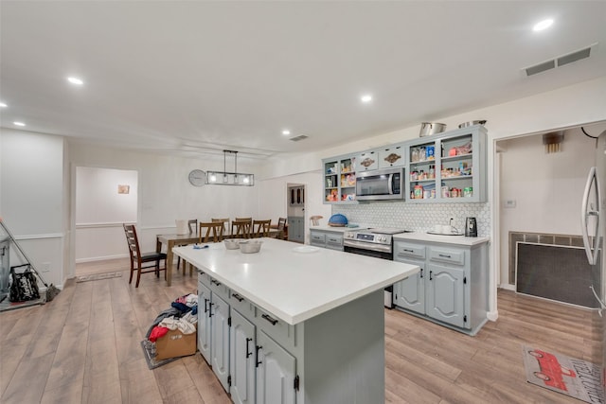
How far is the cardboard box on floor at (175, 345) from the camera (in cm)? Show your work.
Edges: (155, 345), (196, 345)
Actual span ~ 35.9 cm
Apparent span = 196 - 155 = 41 px
Focal length ~ 250 px
Depth = focal length * actual span / apparent span = 250 * 35.9 / 41 = 218.9 cm
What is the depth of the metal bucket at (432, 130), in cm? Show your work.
Edges: (420, 129), (445, 129)
Actual span ~ 32.4 cm
Apparent span = 445 - 420 = 25 px
Depth = focal length * actual span / apparent span = 250 * 32.4 / 25 = 324.0 cm
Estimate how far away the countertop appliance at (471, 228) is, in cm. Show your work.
Edges: (471, 216), (471, 237)
Actual span ~ 23.7 cm
Apparent span = 237 - 216 = 21 px
Depth = focal length * actual span / apparent span = 250 * 23.7 / 21 = 282.1 cm
